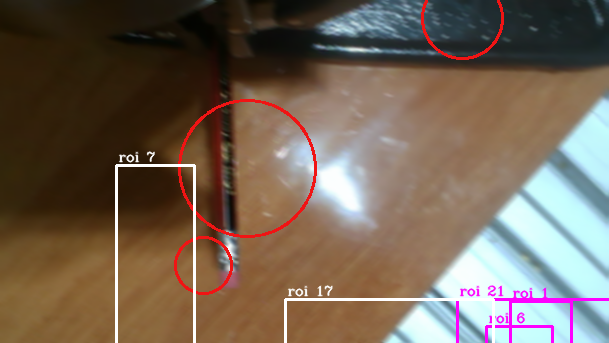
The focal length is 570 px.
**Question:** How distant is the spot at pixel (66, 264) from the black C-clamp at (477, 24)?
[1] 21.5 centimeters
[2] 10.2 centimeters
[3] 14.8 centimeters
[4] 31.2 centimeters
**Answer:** [1]

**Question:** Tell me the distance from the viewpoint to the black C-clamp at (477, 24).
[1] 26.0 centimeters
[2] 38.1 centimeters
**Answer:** [1]

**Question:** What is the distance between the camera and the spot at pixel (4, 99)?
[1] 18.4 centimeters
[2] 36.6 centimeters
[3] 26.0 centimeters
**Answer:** [3]

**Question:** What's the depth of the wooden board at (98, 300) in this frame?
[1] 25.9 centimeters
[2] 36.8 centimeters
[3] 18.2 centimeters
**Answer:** [1]

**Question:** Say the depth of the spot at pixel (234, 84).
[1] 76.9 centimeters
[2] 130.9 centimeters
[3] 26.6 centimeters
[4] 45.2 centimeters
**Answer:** [3]

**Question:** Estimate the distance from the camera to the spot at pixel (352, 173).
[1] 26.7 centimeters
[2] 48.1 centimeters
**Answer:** [1]

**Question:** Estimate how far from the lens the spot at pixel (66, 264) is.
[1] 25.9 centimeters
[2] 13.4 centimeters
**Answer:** [1]

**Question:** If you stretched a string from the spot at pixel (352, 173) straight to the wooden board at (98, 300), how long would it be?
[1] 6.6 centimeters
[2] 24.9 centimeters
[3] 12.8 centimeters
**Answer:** [3]

